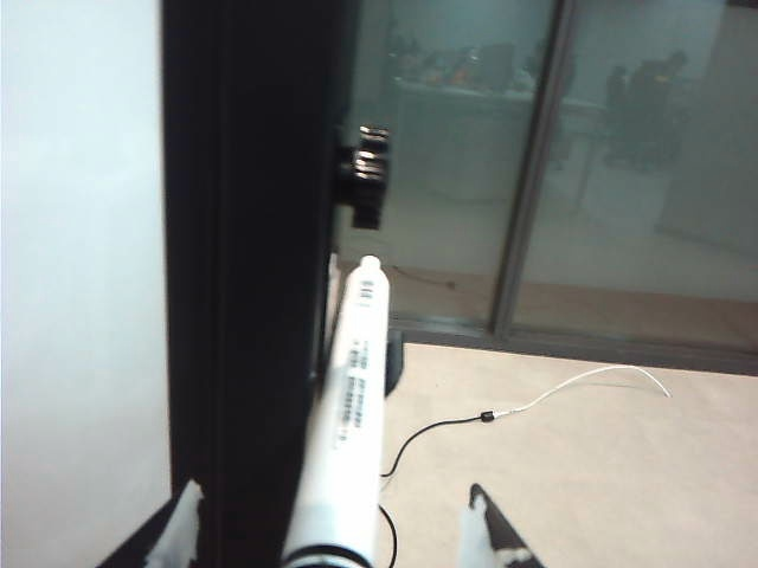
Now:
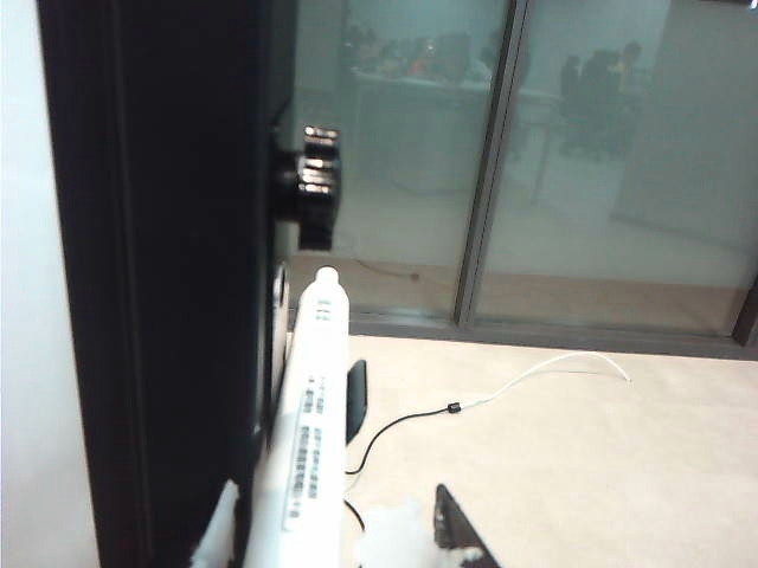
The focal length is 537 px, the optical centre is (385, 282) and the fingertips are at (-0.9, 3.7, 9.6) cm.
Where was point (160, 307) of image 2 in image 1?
[239, 266]
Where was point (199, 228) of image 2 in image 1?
[273, 203]
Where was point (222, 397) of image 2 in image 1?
[284, 343]
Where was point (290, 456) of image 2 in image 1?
[339, 397]
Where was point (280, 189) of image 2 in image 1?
[339, 177]
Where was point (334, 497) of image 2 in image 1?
[374, 432]
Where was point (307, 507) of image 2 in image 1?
[353, 434]
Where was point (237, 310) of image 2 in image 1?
[300, 271]
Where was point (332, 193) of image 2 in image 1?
[382, 180]
